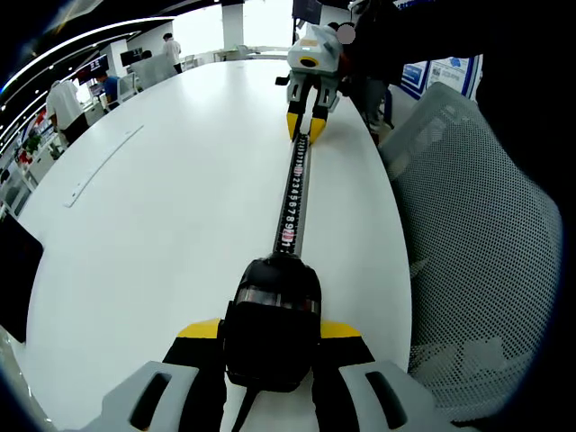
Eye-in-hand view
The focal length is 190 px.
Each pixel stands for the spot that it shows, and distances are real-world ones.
### How much distance lies between the spot at pixel column 236, row 229 and the spot at pixel column 252, row 288, point to point? Round it.
5 inches

### Camera distance of the spot at pixel column 350, row 243? Round it.
8 inches

### What is the distance between the camera and the spot at pixel column 222, row 166? Round it.
10 inches

### Find which of the spot at pixel column 236, row 229 and the spot at pixel column 207, row 94 lies farther from the camera.
the spot at pixel column 207, row 94

